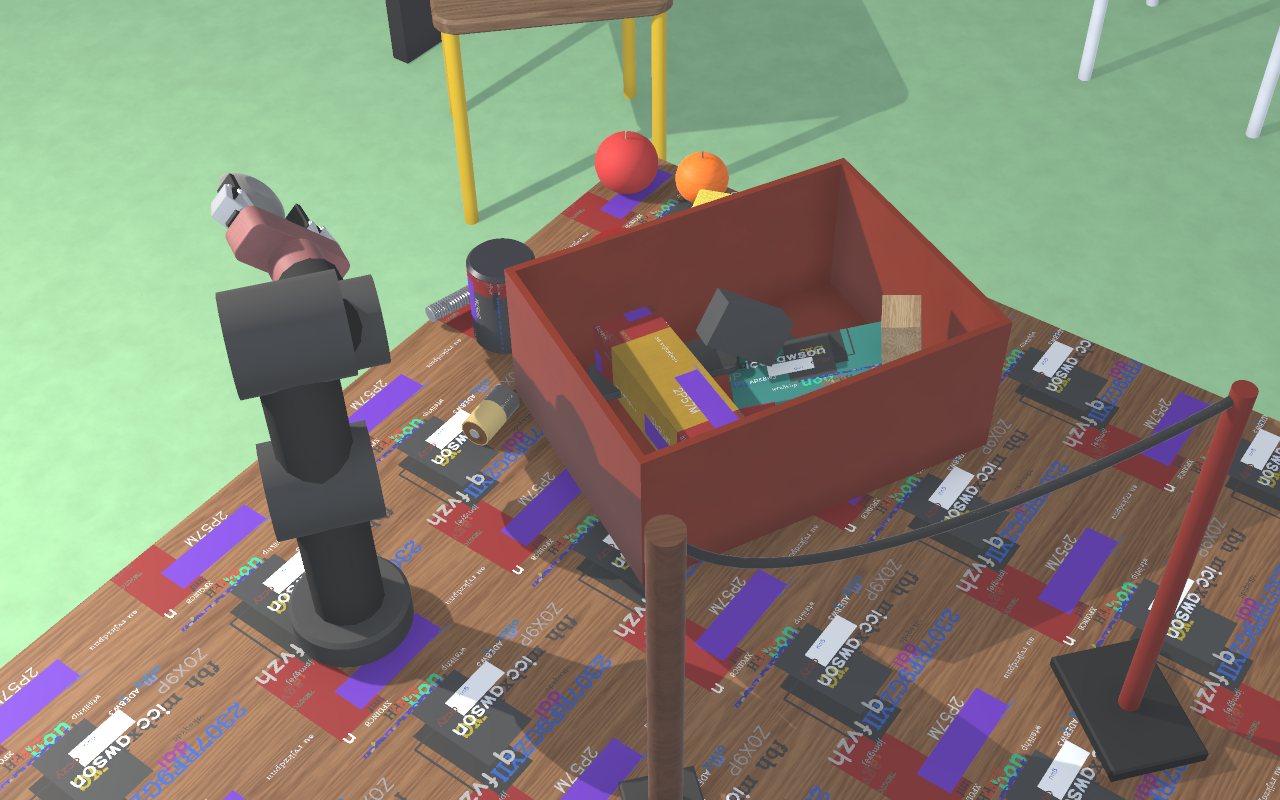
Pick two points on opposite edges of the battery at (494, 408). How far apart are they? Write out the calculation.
Physical size ≈ 6.9 cm
Opposite edges: (469, 439), (511, 390)
Apparent size = √((511 − 469)² + (439 − 390)²) = 65 px
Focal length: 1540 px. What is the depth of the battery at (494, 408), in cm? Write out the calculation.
Distance = focal length × physical size / apparent size = 1540 × 6.9 / 65 = 163.5 cm
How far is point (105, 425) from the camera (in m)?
2.683
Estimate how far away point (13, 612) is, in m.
2.397
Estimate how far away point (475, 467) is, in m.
1.582
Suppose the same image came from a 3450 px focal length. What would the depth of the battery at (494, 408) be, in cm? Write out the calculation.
Distance = focal length × physical size / apparent size = 3450 × 6.9 / 65 = 366.2 cm
